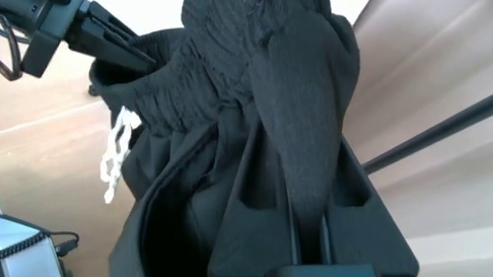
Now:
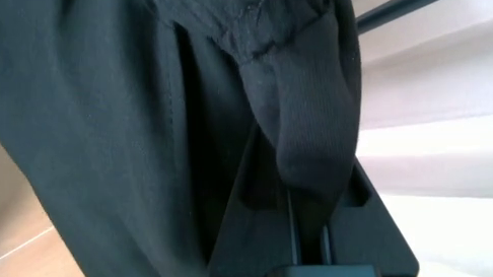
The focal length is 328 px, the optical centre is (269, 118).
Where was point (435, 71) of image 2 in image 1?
[490, 175]
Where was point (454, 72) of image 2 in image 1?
out of view
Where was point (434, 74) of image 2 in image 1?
[490, 178]
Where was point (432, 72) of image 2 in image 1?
[487, 176]
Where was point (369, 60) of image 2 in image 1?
[426, 167]
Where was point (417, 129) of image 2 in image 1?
[486, 232]
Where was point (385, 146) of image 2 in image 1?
[460, 251]
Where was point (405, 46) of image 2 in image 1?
[456, 153]
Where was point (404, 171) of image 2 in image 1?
out of view
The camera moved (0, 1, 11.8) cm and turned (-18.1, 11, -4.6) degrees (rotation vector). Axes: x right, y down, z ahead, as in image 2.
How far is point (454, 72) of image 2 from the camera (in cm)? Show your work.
Same point in image 1: out of view, so can't triangulate
Depth by eye ≈ 53.0 cm
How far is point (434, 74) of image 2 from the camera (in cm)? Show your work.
Same point in image 1: (490, 178)
Lens distortion: small
With the camera's turn undone = (490, 178) rotated by (18.1, -11, 4.6) degrees = (405, 86)
Shift in x = 405 − 434 = -29 px
Pixels from centre = 405 − 269 = 136 px
Depth = (focal length × move right − pixels from centre × move ahead) ÷ shift = (328 × 0 − 136 × 11.8) ÷ (-29) = (0 − 1604.8) ÷ (-29) = -1604.8 ÷ (-29) = 55.3 cm
